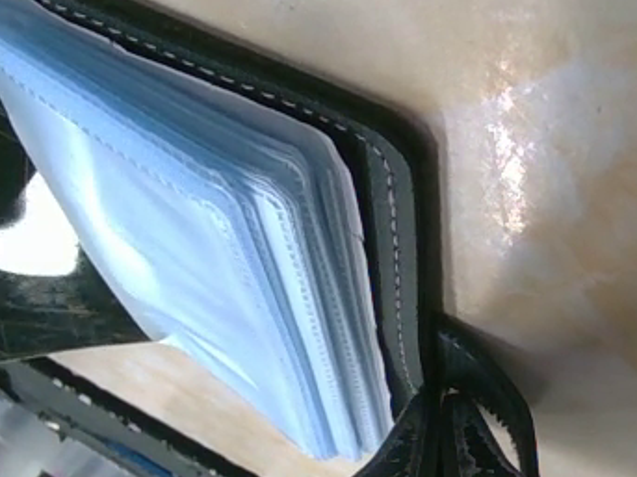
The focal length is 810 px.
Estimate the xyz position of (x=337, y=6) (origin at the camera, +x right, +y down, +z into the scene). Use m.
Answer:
(0.002, -0.024, 0.087)

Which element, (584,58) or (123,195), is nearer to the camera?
(584,58)

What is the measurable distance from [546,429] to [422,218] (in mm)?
53

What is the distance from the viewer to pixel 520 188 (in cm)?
8.9

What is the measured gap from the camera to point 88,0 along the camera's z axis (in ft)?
0.370

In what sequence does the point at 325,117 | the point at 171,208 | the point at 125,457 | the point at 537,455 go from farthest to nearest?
the point at 125,457 → the point at 537,455 → the point at 171,208 → the point at 325,117

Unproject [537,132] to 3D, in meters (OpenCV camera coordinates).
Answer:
(0.023, -0.011, 0.081)

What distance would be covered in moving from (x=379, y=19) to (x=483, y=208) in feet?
0.087

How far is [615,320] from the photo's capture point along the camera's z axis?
9.7 cm

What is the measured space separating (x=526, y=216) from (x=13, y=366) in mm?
414

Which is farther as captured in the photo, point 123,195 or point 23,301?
point 23,301

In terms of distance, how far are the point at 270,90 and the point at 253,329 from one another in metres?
0.049

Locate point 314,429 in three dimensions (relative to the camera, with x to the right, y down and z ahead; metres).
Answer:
(0.000, 0.037, 0.156)

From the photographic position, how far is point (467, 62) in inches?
3.16

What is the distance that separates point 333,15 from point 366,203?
2.4cm

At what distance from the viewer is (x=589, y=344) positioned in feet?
0.342

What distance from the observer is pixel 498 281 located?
0.107 metres

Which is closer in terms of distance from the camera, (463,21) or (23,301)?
(463,21)

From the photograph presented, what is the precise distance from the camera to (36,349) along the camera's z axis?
0.200 meters

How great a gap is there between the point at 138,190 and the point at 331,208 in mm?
34

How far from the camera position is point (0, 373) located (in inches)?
19.42

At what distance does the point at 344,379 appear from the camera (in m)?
0.134

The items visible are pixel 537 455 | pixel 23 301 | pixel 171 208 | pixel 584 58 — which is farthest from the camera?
pixel 23 301
